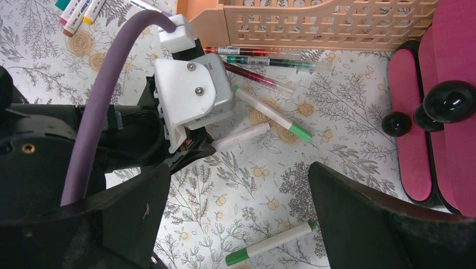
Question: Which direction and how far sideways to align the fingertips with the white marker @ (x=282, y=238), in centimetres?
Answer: Measured left/right from the fingertips, the white marker @ (x=282, y=238) sits 5.4cm right.

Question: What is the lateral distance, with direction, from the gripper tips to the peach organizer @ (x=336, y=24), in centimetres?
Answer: The TCP must translate sideways to align with the peach organizer, by 11.0cm right.

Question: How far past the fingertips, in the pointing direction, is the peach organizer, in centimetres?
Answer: The gripper's remaining advance to be level with the peach organizer is 19.3cm.

